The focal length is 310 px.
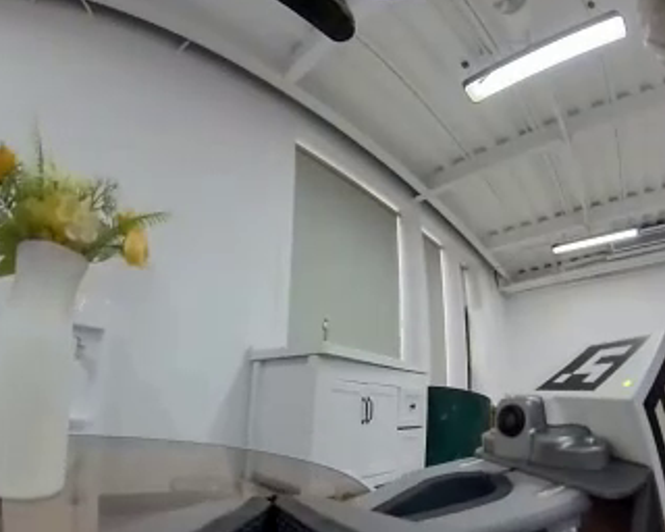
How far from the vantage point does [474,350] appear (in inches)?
157.89

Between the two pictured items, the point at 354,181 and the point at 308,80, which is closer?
the point at 308,80

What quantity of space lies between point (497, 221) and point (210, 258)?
4.03 meters

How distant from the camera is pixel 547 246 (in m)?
4.69

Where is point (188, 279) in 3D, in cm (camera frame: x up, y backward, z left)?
(-4.8, -145.0, 70.9)

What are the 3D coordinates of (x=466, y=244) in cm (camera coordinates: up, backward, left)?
(35.2, -456.2, -192.7)

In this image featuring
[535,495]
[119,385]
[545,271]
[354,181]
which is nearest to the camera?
[535,495]

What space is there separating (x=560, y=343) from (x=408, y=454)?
4.29 m

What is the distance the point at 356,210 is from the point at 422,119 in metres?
1.06

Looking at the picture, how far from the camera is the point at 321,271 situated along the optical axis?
7.494 ft

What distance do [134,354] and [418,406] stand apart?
1.58 m

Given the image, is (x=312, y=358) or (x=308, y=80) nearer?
(x=312, y=358)

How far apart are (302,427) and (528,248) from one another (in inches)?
193.84

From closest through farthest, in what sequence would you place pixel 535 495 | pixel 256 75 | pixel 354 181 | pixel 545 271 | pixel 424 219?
pixel 535 495
pixel 256 75
pixel 354 181
pixel 424 219
pixel 545 271

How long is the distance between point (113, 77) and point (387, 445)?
255.8 centimetres

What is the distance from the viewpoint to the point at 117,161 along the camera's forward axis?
1.36 m

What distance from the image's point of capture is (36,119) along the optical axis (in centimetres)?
110.4

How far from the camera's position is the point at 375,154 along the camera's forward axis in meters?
2.99

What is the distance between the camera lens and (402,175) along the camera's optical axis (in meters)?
3.23

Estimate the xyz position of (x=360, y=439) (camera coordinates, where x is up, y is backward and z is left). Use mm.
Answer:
(-795, -1321, -155)

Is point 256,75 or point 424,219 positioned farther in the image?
point 424,219

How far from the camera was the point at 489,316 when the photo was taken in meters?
4.67

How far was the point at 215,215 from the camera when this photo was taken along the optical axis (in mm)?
1692
